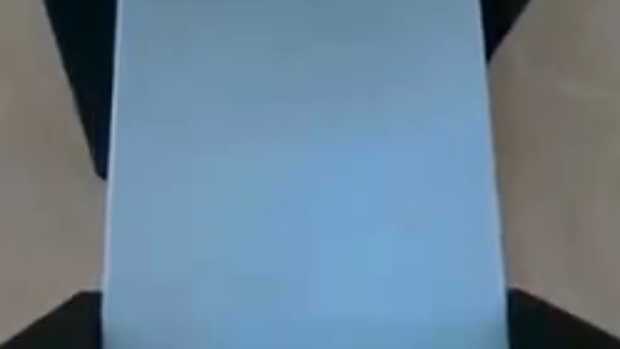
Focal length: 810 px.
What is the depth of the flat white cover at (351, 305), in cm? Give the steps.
True size ≈ 5.1 cm
Edge pixels: (103, 305), (506, 305)
Size in the image = 506 − 103 = 403 px
Depth = focal length × true size / size in the image = 810 × 5.1 / 403 = 10.3 cm
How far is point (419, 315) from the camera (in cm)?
10.1
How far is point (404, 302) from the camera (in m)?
0.102
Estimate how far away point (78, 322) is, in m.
0.093
